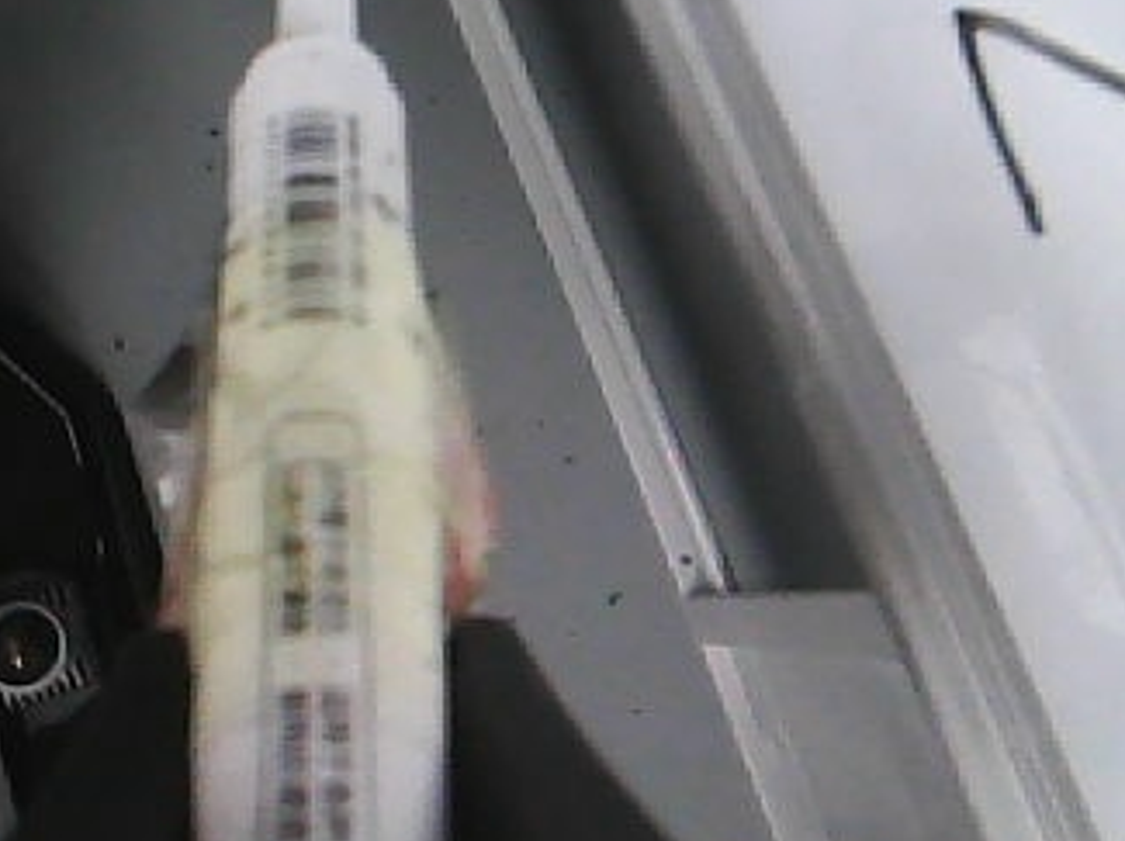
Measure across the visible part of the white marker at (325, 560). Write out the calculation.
Real size ≈ 1.5 cm
Edge pixels: (195, 560), (441, 560)
Size in the image = 441 - 195 = 246 px
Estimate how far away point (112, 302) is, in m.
1.150
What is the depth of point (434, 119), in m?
1.163
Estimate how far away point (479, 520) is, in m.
0.122
